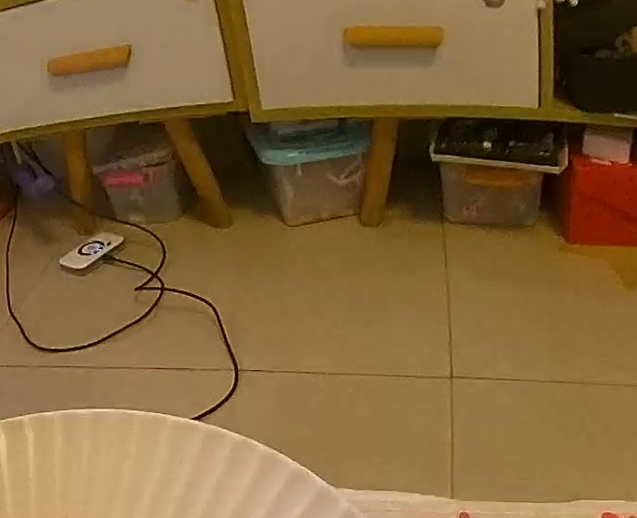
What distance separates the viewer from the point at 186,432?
7.65 inches

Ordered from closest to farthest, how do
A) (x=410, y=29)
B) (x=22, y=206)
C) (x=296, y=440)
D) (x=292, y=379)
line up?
(x=296, y=440), (x=292, y=379), (x=410, y=29), (x=22, y=206)

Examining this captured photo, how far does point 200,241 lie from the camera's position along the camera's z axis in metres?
1.02

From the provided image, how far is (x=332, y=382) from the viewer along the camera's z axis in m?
0.75

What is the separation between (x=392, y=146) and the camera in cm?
95.6

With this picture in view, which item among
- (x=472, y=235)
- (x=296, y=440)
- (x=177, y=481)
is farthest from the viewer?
(x=472, y=235)

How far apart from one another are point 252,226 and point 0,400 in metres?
0.45

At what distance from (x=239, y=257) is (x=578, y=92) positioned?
0.52 meters

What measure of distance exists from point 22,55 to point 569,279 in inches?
30.95

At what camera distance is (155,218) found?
1.07 metres

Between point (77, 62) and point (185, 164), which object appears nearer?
point (77, 62)

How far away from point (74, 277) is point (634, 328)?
760 mm

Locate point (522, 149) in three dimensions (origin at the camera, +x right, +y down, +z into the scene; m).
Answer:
(0.275, -0.155, 0.908)

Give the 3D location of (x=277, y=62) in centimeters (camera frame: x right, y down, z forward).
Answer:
(-4.4, -25.4, 87.1)

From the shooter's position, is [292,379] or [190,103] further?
[190,103]

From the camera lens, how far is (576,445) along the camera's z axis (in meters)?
0.65

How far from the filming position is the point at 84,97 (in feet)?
2.99

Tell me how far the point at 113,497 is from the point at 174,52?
2.542ft

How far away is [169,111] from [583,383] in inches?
24.32

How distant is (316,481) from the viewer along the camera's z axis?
17.6 centimetres

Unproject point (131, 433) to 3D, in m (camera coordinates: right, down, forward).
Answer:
(-0.055, 0.051, 0.196)

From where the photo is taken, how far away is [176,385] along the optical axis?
0.76 metres

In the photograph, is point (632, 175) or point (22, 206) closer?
point (632, 175)
